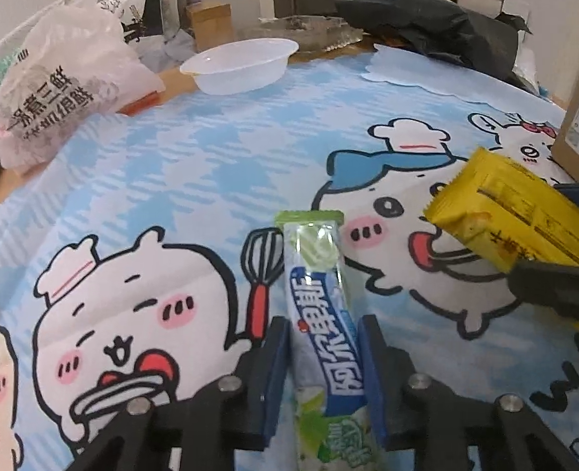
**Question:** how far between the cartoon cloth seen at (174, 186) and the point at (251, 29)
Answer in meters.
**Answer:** 0.335 meters.

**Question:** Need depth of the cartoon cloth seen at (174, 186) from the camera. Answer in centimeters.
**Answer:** 21.0 centimeters.

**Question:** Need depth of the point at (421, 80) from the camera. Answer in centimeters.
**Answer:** 30.0 centimeters.

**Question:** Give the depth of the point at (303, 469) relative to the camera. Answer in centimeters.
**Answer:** 8.5 centimeters.

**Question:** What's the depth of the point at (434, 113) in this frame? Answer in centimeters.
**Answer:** 25.0 centimeters.

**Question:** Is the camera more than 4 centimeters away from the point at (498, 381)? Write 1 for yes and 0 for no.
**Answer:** 1

